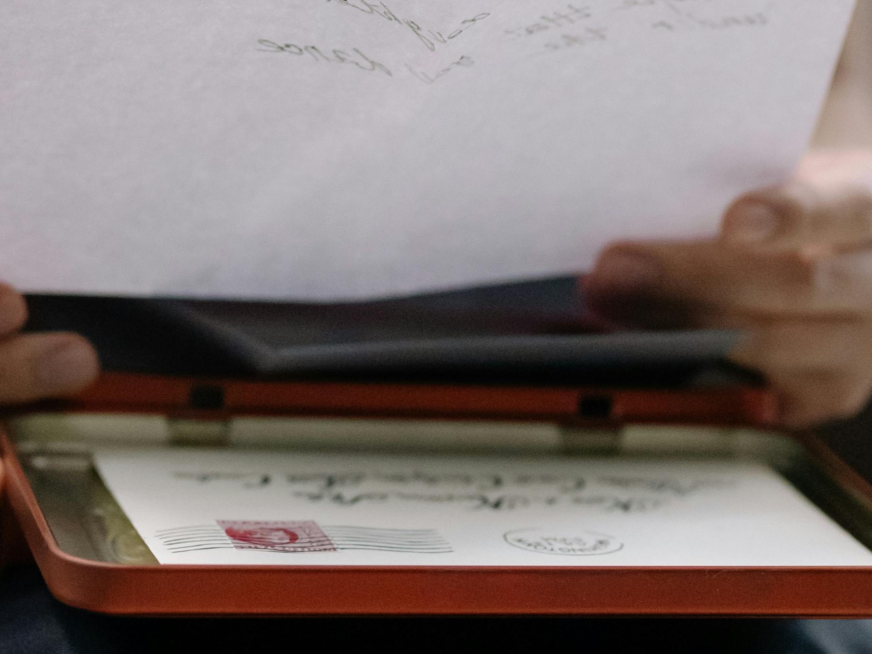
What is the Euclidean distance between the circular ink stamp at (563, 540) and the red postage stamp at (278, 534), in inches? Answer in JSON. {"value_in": 2.5}
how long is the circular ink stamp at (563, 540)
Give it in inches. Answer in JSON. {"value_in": 1.0}
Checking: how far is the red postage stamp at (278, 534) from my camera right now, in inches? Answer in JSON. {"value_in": 16.7}
